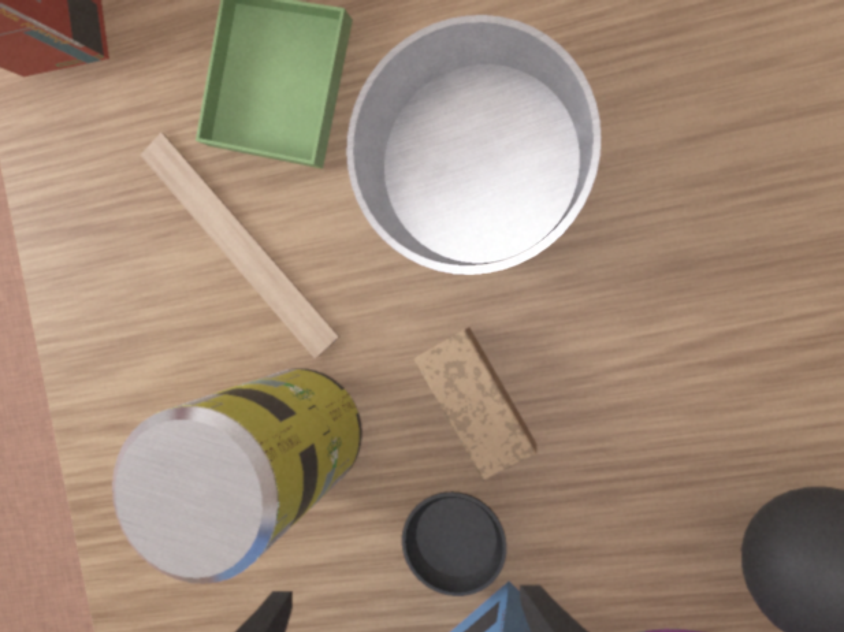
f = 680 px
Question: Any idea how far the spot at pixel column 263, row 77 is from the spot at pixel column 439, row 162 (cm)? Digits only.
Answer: 10.5

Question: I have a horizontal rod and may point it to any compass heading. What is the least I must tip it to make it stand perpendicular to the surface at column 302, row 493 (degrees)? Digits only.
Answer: 0

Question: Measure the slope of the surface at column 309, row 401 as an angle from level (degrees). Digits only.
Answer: 90

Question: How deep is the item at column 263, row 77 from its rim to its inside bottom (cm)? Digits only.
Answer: 1.3

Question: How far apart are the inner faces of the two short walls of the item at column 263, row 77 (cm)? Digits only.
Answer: 7.3

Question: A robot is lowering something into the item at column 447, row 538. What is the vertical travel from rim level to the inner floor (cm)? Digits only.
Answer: 1.0

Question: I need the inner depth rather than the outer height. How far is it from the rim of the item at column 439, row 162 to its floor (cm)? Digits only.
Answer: 4.4

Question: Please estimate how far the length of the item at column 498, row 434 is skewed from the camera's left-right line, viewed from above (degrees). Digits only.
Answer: 60

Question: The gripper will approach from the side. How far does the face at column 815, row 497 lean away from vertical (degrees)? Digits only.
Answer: 8

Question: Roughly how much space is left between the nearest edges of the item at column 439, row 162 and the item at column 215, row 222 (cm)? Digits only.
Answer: 6.1

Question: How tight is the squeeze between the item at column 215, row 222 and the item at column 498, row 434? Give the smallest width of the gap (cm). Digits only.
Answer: 4.4

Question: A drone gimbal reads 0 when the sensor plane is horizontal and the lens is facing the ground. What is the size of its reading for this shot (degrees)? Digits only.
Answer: 11

